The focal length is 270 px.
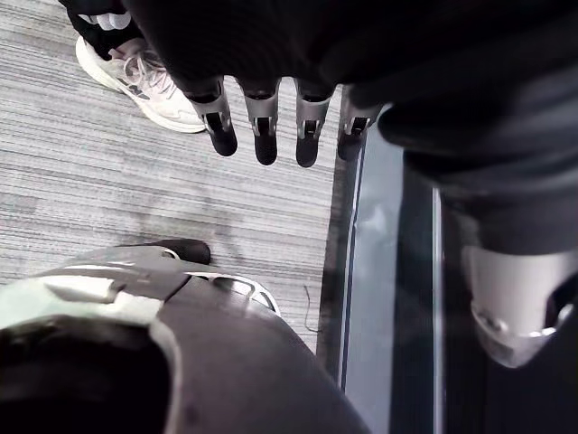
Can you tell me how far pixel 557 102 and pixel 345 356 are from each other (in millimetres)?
499

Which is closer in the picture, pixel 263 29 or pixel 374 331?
pixel 263 29

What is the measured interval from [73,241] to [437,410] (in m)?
0.732

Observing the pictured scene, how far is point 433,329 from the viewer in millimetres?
534

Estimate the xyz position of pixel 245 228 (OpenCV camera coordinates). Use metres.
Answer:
(-0.111, 0.008, 0.587)

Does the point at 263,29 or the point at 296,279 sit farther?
the point at 296,279

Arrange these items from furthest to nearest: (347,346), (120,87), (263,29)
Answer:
(120,87)
(347,346)
(263,29)

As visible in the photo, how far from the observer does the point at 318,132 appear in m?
0.155

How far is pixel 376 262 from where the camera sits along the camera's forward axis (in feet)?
1.722

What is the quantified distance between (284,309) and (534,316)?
0.543 meters

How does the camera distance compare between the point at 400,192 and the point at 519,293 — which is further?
the point at 400,192

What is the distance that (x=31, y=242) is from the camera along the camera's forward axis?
48.0 cm

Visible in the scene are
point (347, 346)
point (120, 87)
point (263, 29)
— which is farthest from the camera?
point (120, 87)

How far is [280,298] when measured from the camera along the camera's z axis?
590 millimetres

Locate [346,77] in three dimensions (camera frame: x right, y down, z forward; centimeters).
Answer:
(1.2, -3.5, 6.6)

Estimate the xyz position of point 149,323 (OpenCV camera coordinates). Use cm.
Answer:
(-5.3, 3.5, 9.9)

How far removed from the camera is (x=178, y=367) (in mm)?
83

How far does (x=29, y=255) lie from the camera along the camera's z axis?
0.477 metres

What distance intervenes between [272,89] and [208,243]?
0.484 meters

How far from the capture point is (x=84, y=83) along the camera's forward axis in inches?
20.92

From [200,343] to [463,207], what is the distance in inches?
3.61

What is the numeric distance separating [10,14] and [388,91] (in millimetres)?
812

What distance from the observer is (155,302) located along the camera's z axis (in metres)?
0.111
